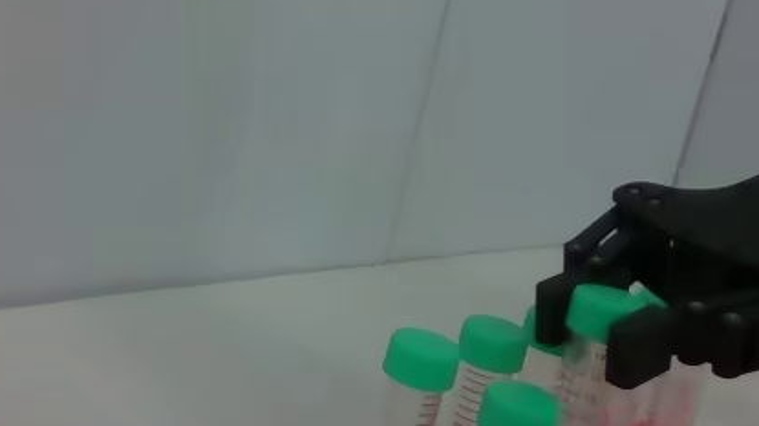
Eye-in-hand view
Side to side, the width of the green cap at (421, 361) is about 19 mm.
